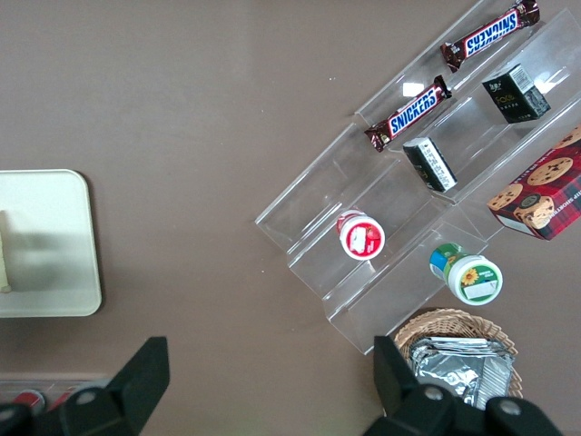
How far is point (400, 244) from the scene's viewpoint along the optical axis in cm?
60.2

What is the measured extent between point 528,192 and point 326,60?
34.9 centimetres

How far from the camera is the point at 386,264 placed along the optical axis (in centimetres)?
53.1

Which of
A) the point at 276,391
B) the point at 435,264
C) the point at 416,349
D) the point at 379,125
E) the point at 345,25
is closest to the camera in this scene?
the point at 435,264

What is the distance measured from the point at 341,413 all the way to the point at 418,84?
594 mm

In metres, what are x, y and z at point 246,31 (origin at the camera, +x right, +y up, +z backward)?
(-0.077, 0.285, -0.561)

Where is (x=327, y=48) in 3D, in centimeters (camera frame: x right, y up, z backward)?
(4.9, 26.0, -56.4)

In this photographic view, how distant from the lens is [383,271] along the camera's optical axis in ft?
1.739

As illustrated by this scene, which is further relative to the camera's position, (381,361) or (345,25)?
(345,25)

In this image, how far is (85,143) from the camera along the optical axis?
59.2 cm

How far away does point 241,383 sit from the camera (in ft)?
2.172

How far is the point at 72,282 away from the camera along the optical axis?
63.4cm

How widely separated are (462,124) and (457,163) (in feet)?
0.203

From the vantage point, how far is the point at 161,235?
61.9 centimetres

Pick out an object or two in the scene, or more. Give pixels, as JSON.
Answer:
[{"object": "clear acrylic stepped shelf", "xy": [399, 218]}]

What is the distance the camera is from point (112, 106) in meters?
0.583

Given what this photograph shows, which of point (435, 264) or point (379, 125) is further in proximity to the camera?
point (379, 125)

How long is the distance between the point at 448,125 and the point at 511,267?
0.881 feet
